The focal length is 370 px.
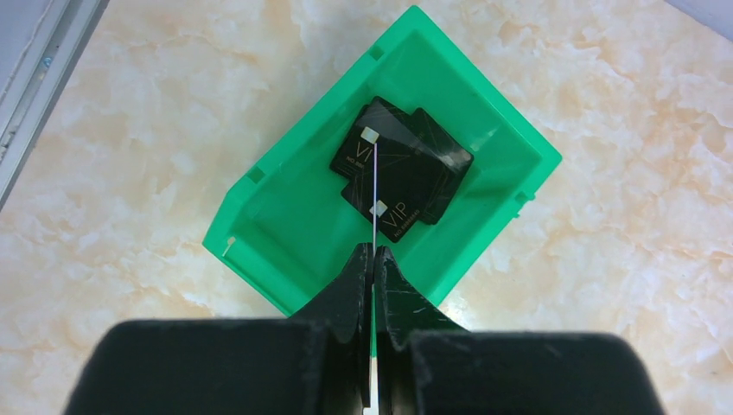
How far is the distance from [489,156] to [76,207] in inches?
11.01

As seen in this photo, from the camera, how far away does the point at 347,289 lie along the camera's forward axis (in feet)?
0.318

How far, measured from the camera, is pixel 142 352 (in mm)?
31

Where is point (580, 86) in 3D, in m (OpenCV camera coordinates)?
(0.167, -0.098, 0.298)

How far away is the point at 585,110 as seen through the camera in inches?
11.76

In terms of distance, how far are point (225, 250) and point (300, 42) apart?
0.155 m

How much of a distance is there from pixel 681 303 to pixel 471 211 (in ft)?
0.739

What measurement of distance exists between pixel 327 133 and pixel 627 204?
250 millimetres

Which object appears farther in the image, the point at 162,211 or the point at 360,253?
the point at 162,211

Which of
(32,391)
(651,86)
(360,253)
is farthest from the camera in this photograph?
(651,86)

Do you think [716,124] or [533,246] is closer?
[533,246]

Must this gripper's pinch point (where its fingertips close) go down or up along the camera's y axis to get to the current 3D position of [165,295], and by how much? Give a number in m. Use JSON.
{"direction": "down", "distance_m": 0.041}

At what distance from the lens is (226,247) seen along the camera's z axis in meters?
0.220

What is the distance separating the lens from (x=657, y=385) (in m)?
0.308

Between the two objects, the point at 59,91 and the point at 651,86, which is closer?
the point at 59,91

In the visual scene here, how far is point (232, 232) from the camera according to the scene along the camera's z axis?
216 mm

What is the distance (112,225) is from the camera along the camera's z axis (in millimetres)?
250

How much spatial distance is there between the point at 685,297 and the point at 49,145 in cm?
49.8

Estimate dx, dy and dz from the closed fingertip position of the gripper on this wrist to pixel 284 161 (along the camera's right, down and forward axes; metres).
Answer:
(-0.045, -0.043, 0.042)

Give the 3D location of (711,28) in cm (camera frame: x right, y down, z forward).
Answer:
(28.9, -15.3, 31.5)

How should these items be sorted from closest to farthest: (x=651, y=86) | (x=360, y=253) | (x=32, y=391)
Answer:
(x=360, y=253)
(x=32, y=391)
(x=651, y=86)

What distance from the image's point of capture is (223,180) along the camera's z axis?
0.853 feet

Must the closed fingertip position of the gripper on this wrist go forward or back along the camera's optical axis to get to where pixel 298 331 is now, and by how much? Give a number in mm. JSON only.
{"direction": "back", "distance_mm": 117}

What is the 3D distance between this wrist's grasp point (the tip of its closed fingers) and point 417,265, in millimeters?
100

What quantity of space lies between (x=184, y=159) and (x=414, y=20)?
176 millimetres

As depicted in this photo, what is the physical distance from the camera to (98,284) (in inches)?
9.80

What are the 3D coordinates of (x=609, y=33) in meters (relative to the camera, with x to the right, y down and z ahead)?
(0.194, -0.142, 0.302)
